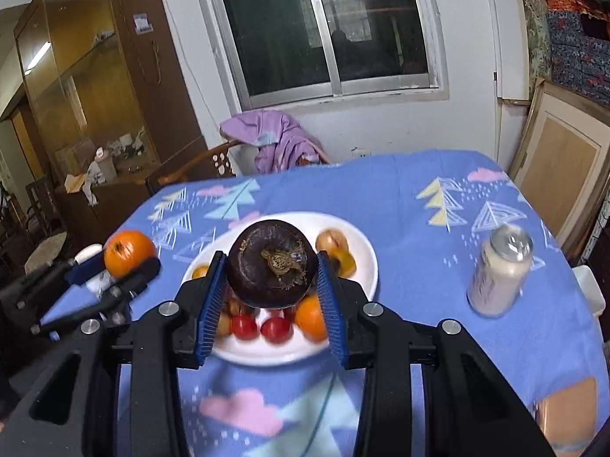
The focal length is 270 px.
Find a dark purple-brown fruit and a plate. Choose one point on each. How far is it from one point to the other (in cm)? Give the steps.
Dark purple-brown fruit: pixel (271, 270), depth ≈ 11.0 cm
Plate: pixel (254, 352), depth ≈ 25.5 cm
Offset in the image plane ≈ 14.4 cm
Depth offset = 25.5 − 11.0 = 14.5 cm
Total distance = √(offset in the image plane² + depth offset²) = √(14.4² + 14.5²) = 20.4 cm
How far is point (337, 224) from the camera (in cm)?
38.3
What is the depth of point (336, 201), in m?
0.485
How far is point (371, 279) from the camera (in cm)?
27.8
